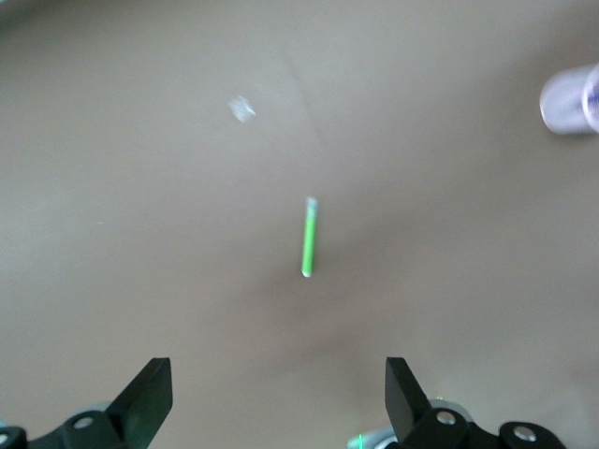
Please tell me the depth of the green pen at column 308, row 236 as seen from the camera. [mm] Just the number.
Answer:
600
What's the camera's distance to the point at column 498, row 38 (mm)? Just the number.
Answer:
535
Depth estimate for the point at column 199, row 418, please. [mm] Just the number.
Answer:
690
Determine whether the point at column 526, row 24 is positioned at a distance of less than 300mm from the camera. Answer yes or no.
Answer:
No
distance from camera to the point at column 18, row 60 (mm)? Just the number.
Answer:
544
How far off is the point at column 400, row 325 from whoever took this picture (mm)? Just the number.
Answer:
643
